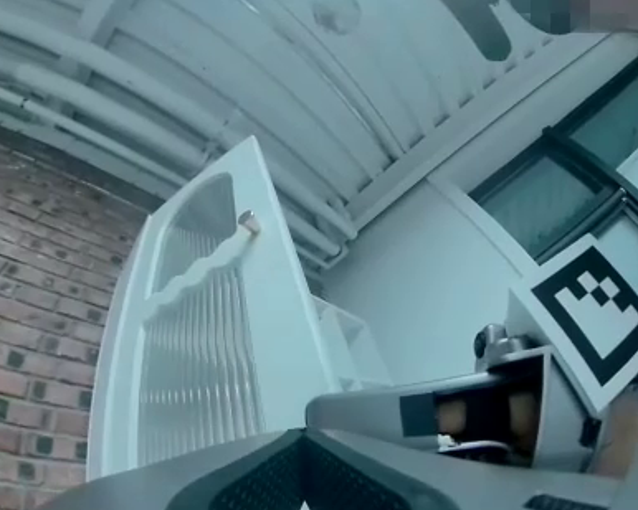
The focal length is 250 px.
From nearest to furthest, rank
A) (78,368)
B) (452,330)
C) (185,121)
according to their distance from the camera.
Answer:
(78,368), (185,121), (452,330)

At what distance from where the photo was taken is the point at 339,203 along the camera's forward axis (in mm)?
1810

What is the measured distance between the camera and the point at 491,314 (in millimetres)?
1055

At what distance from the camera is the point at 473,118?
1498mm

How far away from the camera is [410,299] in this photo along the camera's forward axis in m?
1.367

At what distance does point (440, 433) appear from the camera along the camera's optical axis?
0.290 feet

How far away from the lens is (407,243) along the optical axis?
1.558 metres

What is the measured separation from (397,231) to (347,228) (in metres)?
0.372

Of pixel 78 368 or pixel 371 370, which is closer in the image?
pixel 78 368

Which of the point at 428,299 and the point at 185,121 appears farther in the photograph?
the point at 428,299

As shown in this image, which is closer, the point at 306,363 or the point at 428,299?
the point at 306,363

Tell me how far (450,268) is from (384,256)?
44.0 cm

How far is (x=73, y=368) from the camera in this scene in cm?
38.2

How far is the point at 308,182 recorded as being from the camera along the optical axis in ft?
5.577

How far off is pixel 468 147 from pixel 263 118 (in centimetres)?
129.5

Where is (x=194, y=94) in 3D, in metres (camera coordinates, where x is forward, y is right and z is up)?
(1.144, -0.616, 0.860)

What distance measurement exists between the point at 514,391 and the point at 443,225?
1.529 metres

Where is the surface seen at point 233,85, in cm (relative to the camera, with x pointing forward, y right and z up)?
(118.5, -41.7, 90.7)

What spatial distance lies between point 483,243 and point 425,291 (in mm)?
405

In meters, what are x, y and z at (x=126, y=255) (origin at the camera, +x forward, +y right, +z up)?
(0.729, -0.658, 0.027)

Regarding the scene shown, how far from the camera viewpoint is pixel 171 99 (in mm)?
822

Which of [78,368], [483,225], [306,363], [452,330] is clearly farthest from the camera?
[483,225]

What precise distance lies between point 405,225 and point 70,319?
5.631 feet
